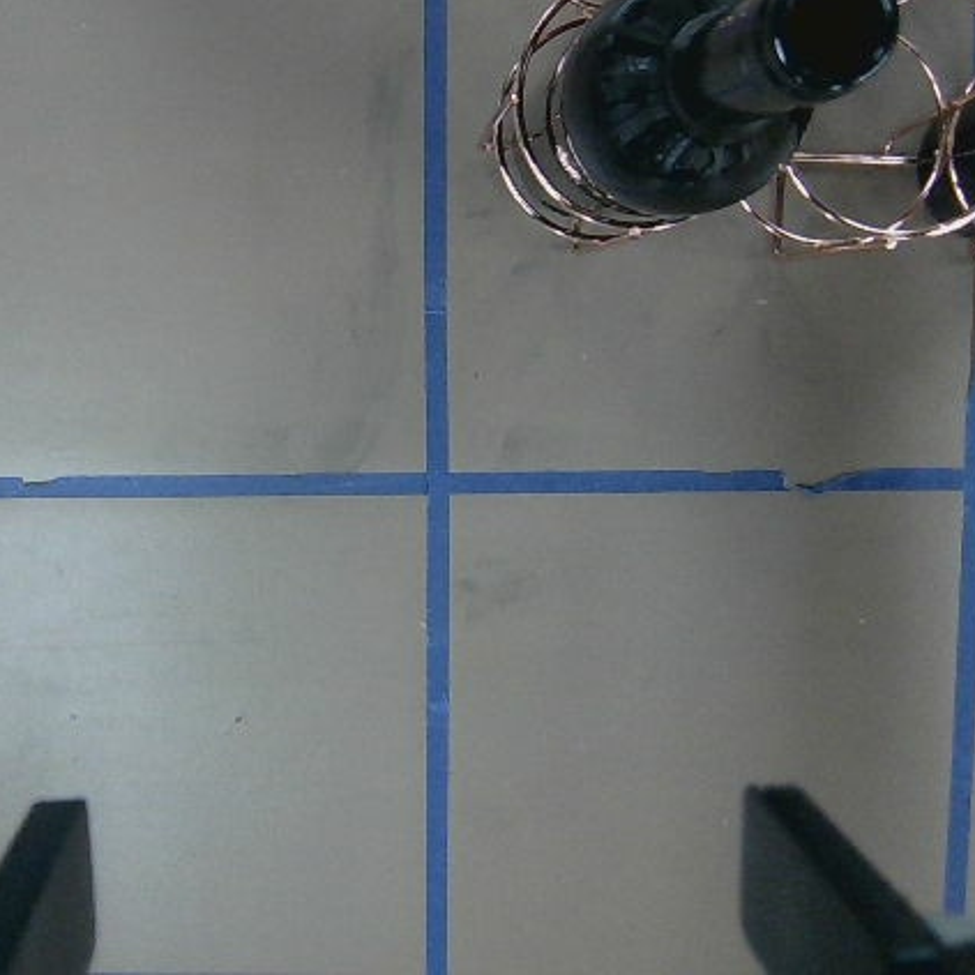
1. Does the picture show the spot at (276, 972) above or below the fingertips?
Below
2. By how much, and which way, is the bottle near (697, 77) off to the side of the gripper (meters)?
Right by 0.079 meters
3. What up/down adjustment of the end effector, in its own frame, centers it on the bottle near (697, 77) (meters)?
Up by 0.135 meters
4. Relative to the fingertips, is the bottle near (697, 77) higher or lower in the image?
Higher
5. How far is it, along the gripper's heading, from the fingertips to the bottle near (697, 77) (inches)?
Around 4.7 inches
